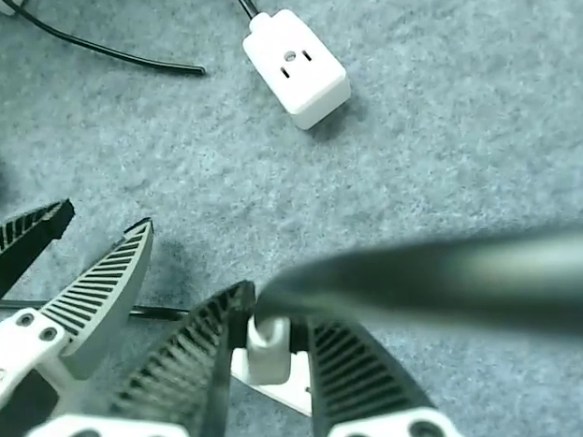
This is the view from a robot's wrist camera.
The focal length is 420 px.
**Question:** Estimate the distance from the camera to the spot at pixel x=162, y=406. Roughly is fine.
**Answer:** 82mm

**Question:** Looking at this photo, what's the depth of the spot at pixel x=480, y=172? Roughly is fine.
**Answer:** 176mm

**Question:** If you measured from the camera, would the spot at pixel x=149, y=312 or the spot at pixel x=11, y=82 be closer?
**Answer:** The spot at pixel x=149, y=312

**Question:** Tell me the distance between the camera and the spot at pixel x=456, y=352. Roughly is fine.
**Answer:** 167mm

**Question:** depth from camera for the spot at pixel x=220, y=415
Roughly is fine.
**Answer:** 91mm

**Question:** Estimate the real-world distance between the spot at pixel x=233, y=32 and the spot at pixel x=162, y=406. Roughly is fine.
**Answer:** 189mm

